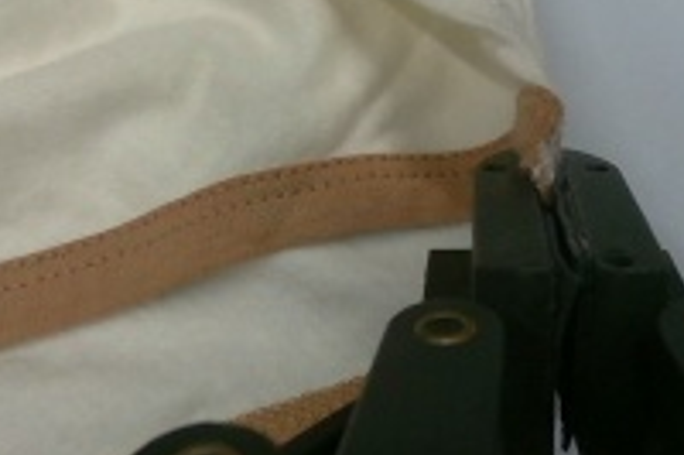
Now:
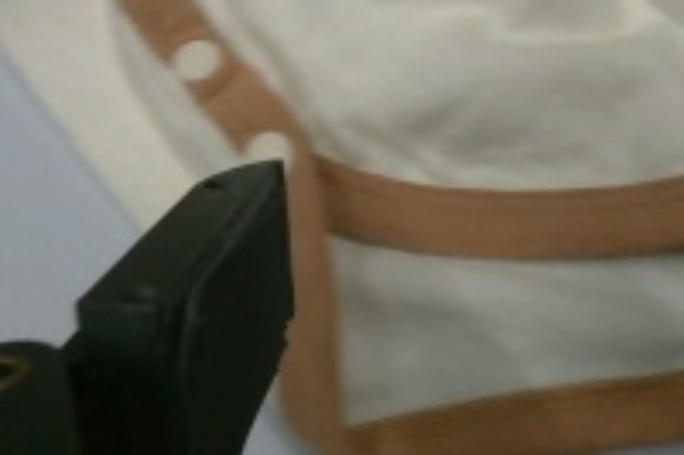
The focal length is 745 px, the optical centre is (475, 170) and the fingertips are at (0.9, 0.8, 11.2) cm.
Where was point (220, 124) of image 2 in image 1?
out of view
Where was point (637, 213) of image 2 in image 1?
[127, 259]
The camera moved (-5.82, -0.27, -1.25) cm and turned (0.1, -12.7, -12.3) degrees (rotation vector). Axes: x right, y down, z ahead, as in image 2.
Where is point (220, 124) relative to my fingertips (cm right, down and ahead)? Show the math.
In image 1: out of view, so can't triangulate
Depth by eye ≈ 14.2 cm
Right of the camera = (x − centre x) × depth ÷ focal length = (220 − 475) × 14.2 ÷ 745 = -4.9 cm
Down from the camera = (y − centre y) × depth ÷ focal length = (124 − 170) × 14.2 ÷ 745 = -0.9 cm
From the fingertips = (right, down, depth) − fingertips = (-4.9, -0.9, 14.2) − (0.9, 0.8, 11.2) = (-5.8, -1.7, 3.0) cm
Would the fingertips close on that exact spot? no
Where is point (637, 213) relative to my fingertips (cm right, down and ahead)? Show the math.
In image 1: (127, 259)
Lens distortion: small
With the camera's turn undone = (127, 259) rotated by (-0.1, 12.7, 12.3) degrees = (301, 200)
Parallax in x = 301 − 637 = -336 px
Pixels from centre = 301 − 475 = -174 px
Depth = (focal length × move right − pixels from centre × move ahead) ÷ parallax = (745 × (-5.82) − (-174) × (-1.25)) ÷ (-336) = (-4335.9 − 217.5) ÷ (-336) = -4553.4 ÷ (-336) = 13.6 cm
Right of the camera = (x − centre x) × depth ÷ focal length = (637 − 475) × 13.6 ÷ 745 = 3.0 cm
Down from the camera = (y − centre y) × depth ÷ focal length = (213 − 170) × 13.6 ÷ 745 = 0.8 cm
From the fingertips = (right, down, depth) − fingertips = (3.0, 0.8, 13.6) − (0.9, 0.8, 11.2) = (2.1, 0.0, 2.4) cm
Would the fingertips close on that exact spot? no
